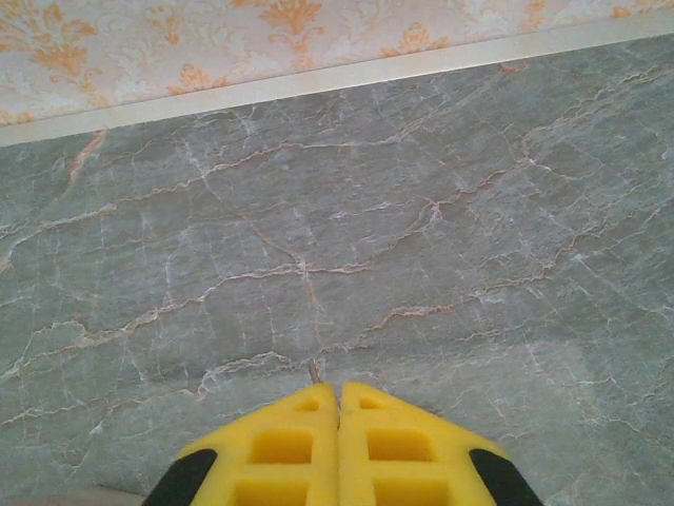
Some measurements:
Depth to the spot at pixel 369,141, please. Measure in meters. 0.218 m, roughly.
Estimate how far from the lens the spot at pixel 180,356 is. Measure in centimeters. The depth is 18.4 cm.
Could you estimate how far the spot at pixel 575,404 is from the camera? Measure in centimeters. Its depth is about 15.5 cm.
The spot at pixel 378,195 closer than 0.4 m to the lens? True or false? True.
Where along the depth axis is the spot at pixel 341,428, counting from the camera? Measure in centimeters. It's about 7.1 cm away.
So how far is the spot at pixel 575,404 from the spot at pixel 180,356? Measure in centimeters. Straight line: 16.4 cm.
